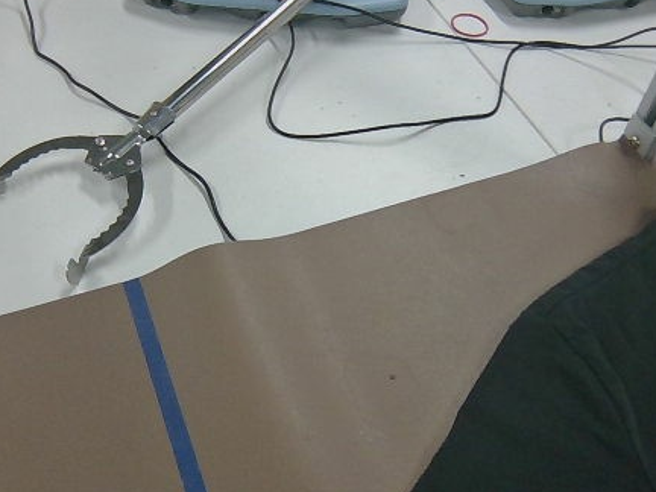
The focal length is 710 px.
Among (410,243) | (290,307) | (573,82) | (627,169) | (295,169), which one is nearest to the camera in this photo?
(290,307)

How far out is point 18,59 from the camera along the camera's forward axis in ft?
2.336

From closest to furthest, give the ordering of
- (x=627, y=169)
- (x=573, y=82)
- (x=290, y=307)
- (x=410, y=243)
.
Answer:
(x=290, y=307) < (x=410, y=243) < (x=627, y=169) < (x=573, y=82)

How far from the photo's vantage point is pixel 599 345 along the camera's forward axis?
1.346 ft

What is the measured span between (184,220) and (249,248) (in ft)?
0.551

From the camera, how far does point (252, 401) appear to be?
1.251 feet

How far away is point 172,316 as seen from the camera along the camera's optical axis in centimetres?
41.0

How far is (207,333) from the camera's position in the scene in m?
0.405

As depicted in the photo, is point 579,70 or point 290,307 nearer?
point 290,307

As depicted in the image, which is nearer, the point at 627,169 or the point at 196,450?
the point at 196,450

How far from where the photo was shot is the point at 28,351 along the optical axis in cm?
39.2

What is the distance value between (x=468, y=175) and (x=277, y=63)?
23.3cm

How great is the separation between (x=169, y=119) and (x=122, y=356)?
28.6 centimetres

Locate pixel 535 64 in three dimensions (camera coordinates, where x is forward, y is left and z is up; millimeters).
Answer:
(754, -220, 192)

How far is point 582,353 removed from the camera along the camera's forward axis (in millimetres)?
406

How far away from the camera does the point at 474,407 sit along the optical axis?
0.385m

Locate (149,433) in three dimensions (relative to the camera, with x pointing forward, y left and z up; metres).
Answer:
(0.366, 0.093, -0.098)

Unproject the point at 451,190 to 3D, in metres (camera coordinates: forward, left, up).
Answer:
(0.487, -0.085, 0.038)

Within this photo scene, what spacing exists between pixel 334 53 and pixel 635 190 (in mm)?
363

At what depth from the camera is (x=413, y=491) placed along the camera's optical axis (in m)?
0.355

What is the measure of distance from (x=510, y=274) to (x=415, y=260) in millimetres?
61

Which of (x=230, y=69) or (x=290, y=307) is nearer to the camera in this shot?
(x=290, y=307)

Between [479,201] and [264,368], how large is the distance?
0.192 meters
